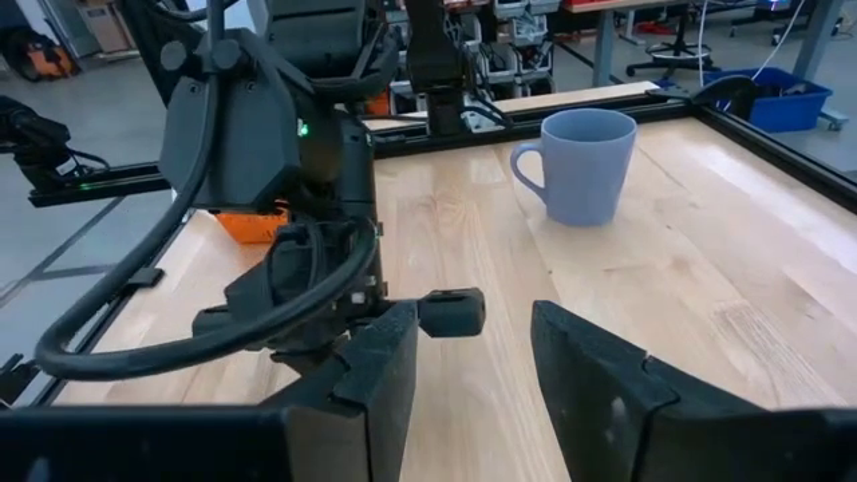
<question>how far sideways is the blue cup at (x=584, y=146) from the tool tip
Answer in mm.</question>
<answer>126 millimeters right</answer>
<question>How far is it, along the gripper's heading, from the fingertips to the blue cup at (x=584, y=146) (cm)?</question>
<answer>Approx. 29.6 centimeters</answer>
